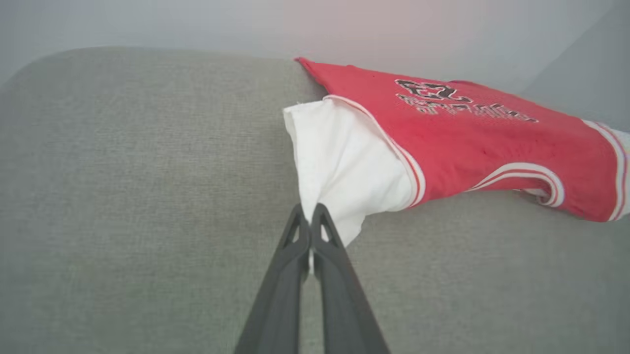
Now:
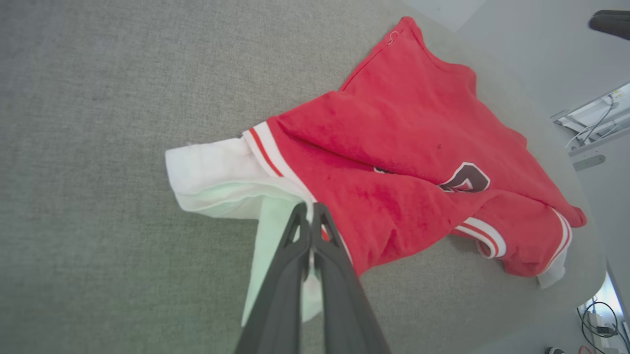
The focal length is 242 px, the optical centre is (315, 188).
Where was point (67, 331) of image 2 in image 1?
out of view
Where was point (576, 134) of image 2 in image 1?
out of view
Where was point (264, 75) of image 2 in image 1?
[402, 280]
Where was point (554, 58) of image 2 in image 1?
out of view
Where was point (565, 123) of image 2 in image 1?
out of view
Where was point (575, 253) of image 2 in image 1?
out of view
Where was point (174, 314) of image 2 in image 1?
out of view
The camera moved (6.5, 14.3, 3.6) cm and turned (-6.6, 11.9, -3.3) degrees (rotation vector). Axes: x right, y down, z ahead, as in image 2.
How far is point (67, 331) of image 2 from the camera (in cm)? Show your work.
In image 1: out of view, so can't triangulate
Depth ≈ 11.0 cm
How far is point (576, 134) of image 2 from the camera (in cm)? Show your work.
In image 1: out of view, so can't triangulate
Depth ≈ 172.0 cm
